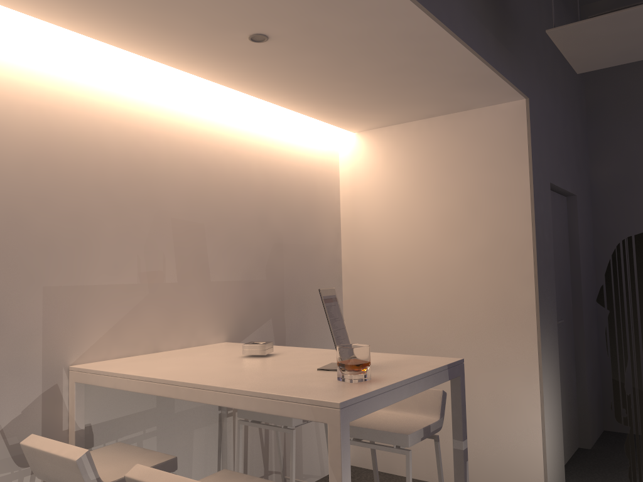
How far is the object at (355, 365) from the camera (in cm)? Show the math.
Edge pixels: (353, 343), (353, 382)
Actual size ≈ 14.3 cm
Size in pixels = 382 - 343 = 39 px
Focal length ≈ 560 px
Depth = focal length · actual size / size in pixels = 560 · 14.3 / 39 = 205.3 cm
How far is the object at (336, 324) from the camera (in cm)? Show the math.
Edge pixels: (333, 288), (333, 370)
Actual size ≈ 34.7 cm
Size in pixels = 370 - 288 = 82 px
Depth = focal length · actual size / size in pixels = 560 · 34.7 / 82 = 237.0 cm
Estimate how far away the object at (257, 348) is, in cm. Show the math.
Edge pixels: (242, 348), (273, 348)
Actual size ≈ 15.4 cm
Size in pixels = 273 - 242 = 31 px
Depth = focal length · actual size / size in pixels = 560 · 15.4 / 31 = 278.2 cm
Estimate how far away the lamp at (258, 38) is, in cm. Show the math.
Edge pixels: (248, 38), (268, 38)
Actual size ≈ 9.5 cm
Size in pixels = 268 - 248 = 20 px
Depth = focal length · actual size / size in pixels = 560 · 9.5 / 20 = 266.0 cm
